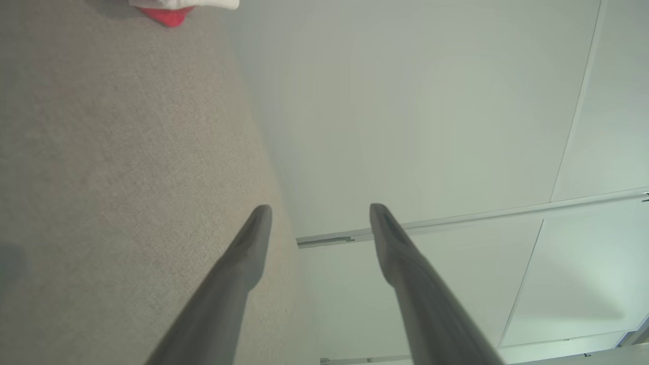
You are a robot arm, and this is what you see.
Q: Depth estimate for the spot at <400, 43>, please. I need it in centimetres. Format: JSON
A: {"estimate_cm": 45.8}
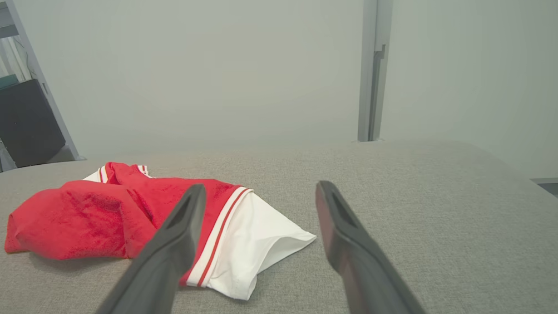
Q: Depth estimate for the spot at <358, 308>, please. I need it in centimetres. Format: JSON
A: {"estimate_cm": 6.8}
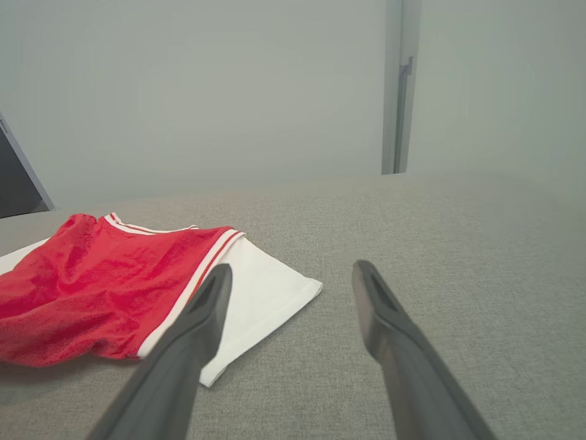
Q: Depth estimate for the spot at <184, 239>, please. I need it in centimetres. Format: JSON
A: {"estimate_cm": 31.0}
